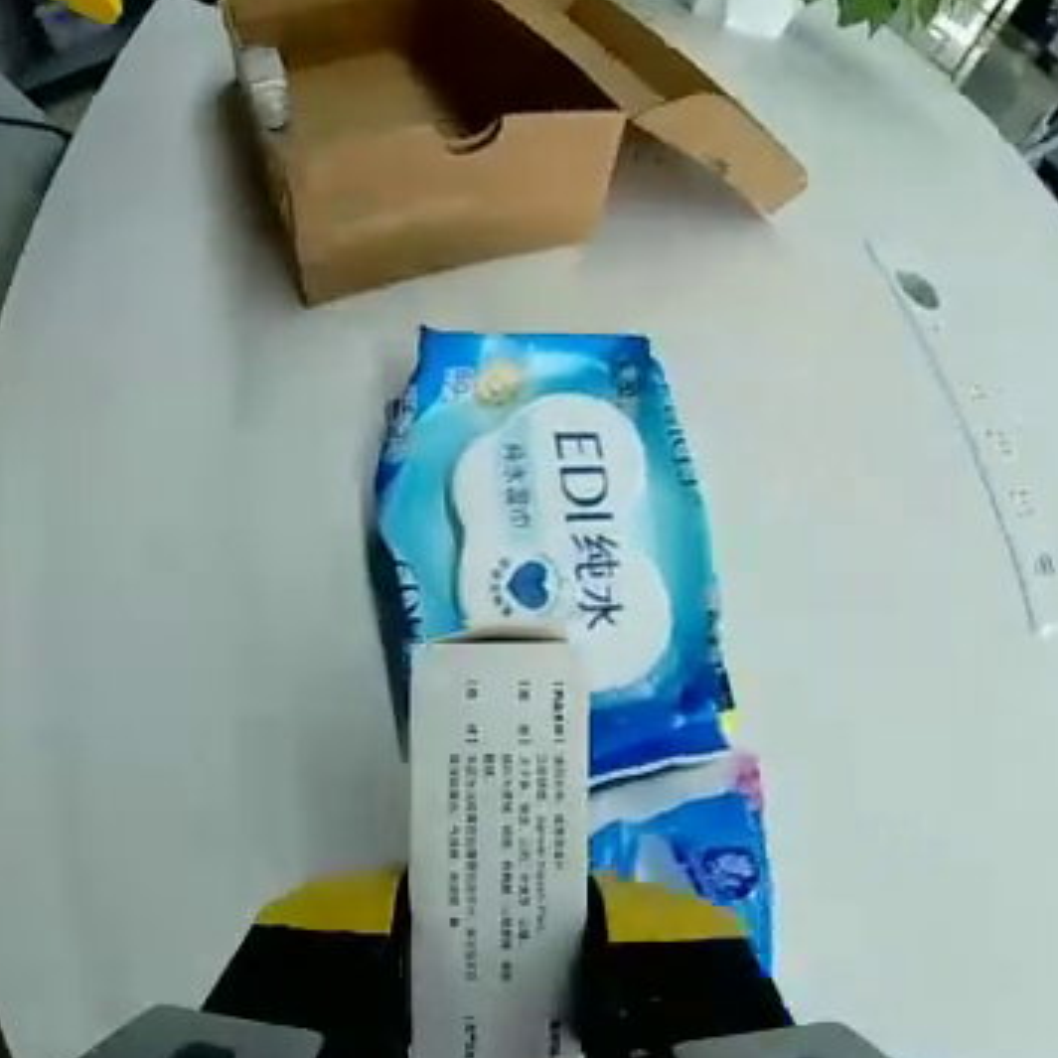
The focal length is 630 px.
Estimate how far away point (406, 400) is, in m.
0.220
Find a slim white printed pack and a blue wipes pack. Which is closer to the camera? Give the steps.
Slim white printed pack: at (496, 701), depth ≈ 9.5 cm
Blue wipes pack: at (537, 487), depth ≈ 22.0 cm
Depths: 9.5 < 22.0
Closer to the camera: slim white printed pack
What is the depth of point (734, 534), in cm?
26.3
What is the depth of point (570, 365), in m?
0.236
